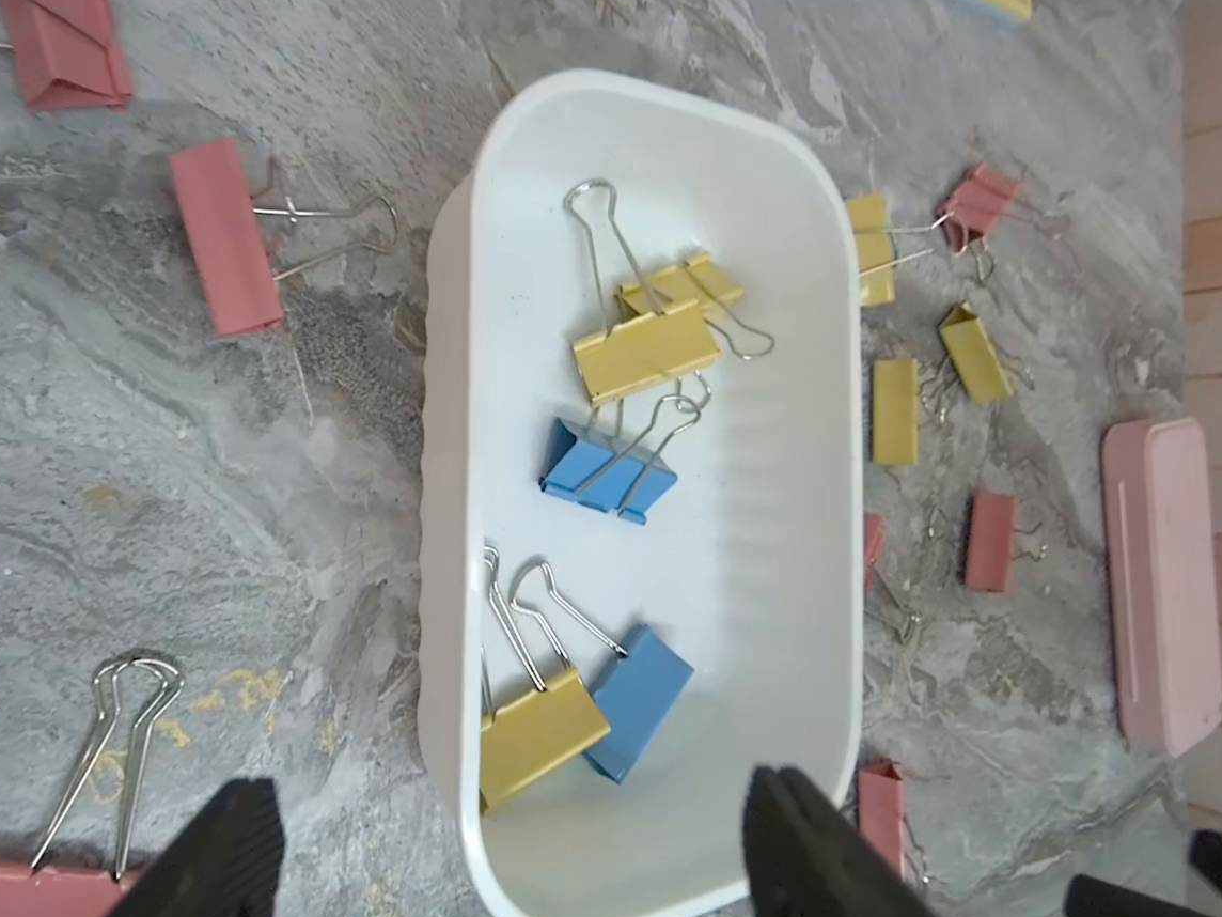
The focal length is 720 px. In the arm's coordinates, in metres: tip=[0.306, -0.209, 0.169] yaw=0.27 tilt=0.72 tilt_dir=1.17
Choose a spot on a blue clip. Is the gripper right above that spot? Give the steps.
Blue clip: pixel (644, 700)
Spot straight below the gripper: (284, 593)
Gap right in the image ≈ 0.133 m
Gap up in the image ≈ -0.048 m
Image right, in the arm's axes = (cos(yaw), sin(yaw)) = (cos(0.27), sin(0.27)) = (0.964, 0.267)
Image up, in the arm's axes = (-sin(yaw), cos(yaw)) = (-0.267, 0.964)
Move = gap right × image right + gap up × image up = 0.133 × (0.964, 0.267) + (-0.048) × (-0.267, 0.964) = (0.141, -0.011) m
Target = tip + move = (0.306, -0.209) + (0.141, -0.011) = (0.447, -0.220) m
Length of the move = √(0.141² + (-0.011)²) = 0.141 m
Lined up (within 0.02 m)? 0.141 ≥ 0.02, so no
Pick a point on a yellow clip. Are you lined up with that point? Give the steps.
Yellow clip: pixel (538, 732)
Spot straight below the gripper: (284, 593)
Gap right in the image ≈ 0.086 m
Gap up in the image ≈ -0.051 m
Image right, in the arm's axes = (cos(yaw), sin(yaw)) = (cos(0.27), sin(0.27)) = (0.964, 0.267)
Image up, in the arm's axes = (-sin(yaw), cos(yaw)) = (-0.267, 0.964)
Move = gap right × image right + gap up × image up = 0.086 × (0.964, 0.267) + (-0.051) × (-0.267, 0.964) = (0.097, -0.026) m
Target = tip + move = (0.306, -0.209) + (0.097, -0.026) = (0.403, -0.235) m
Length of the move = √(0.097² + (-0.026)²) = 0.100 m
Lined up (within 0.02 m)? 0.100 ≥ 0.02, so no
